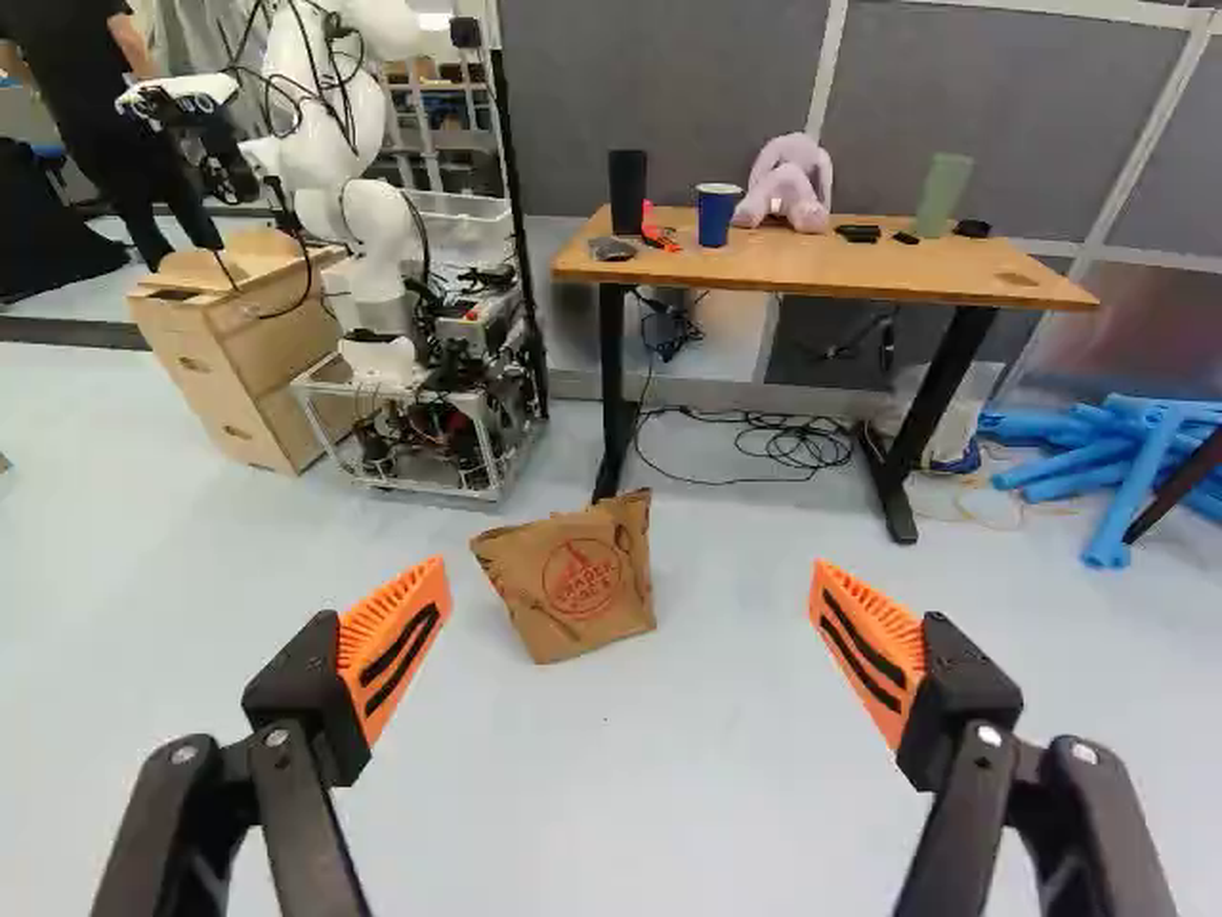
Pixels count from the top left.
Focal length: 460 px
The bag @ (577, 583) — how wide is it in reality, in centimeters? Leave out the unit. 30
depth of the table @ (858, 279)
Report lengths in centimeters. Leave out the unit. 87
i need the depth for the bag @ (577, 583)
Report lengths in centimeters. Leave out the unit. 97
